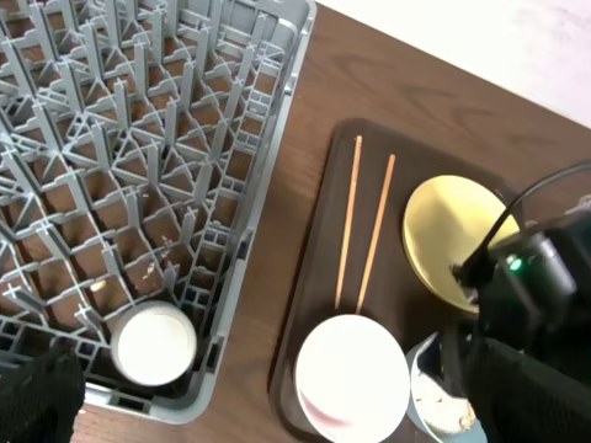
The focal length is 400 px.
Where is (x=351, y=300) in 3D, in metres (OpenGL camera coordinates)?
(0.064, -0.091, -0.466)

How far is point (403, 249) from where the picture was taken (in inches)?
20.26

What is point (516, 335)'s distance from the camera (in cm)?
31.0

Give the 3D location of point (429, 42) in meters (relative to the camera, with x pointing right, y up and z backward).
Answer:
(0.215, 0.290, -0.659)

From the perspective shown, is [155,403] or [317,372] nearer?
[155,403]

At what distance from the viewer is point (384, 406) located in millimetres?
403

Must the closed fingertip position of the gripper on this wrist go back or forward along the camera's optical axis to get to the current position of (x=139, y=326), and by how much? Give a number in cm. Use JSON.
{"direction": "forward", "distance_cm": 20.2}

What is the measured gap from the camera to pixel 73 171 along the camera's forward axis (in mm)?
392

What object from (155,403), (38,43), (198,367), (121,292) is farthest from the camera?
(38,43)

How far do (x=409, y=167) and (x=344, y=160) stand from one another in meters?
0.098

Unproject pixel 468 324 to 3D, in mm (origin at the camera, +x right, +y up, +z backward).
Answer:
(151, -90, -360)

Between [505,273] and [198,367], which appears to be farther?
[198,367]

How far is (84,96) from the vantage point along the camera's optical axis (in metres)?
0.441

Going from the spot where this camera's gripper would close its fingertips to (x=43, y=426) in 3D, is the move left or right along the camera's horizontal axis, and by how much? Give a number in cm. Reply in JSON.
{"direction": "left", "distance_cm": 4.6}

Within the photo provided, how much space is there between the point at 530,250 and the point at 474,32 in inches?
18.93

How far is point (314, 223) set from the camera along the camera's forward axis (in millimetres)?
487

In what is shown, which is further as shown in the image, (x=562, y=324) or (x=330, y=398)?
(x=330, y=398)

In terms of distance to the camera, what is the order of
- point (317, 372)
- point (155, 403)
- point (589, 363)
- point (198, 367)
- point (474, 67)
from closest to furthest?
point (589, 363)
point (155, 403)
point (198, 367)
point (317, 372)
point (474, 67)

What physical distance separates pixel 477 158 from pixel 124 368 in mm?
558

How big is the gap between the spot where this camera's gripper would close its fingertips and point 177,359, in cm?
23.0

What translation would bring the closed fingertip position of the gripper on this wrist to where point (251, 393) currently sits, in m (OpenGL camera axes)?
(-0.037, -0.139, -0.303)

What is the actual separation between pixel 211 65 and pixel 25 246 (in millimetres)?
310

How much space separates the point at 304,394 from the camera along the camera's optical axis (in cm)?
38.8

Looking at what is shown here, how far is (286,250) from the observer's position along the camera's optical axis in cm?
46.5

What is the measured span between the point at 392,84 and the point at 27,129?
0.496 meters

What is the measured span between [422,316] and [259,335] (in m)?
0.202

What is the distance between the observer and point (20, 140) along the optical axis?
394mm
